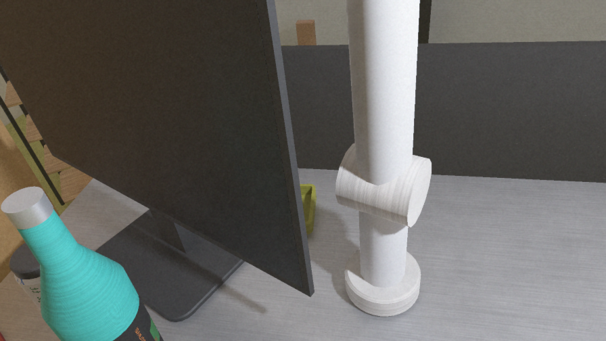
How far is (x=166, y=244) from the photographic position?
683 millimetres

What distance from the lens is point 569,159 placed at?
882 mm

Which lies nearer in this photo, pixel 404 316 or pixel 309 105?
pixel 404 316

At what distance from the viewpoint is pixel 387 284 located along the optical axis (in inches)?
21.52

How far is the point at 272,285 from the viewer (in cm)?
61.3

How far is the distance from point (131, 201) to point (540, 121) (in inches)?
31.05

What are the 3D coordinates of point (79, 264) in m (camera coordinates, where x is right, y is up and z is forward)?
(-0.189, -0.079, 0.368)

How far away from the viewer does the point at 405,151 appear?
1.387 feet

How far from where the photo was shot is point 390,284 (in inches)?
21.55

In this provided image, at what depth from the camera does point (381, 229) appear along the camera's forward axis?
1.593ft

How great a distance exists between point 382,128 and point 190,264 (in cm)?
38.8

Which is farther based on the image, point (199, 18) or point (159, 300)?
point (159, 300)

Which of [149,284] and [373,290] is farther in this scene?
[149,284]

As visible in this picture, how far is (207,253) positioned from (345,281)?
0.220m

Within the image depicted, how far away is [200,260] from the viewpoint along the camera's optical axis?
0.649 meters

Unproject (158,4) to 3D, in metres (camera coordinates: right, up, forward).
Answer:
(-0.115, 0.133, 0.347)

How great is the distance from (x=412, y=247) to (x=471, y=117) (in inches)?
14.19
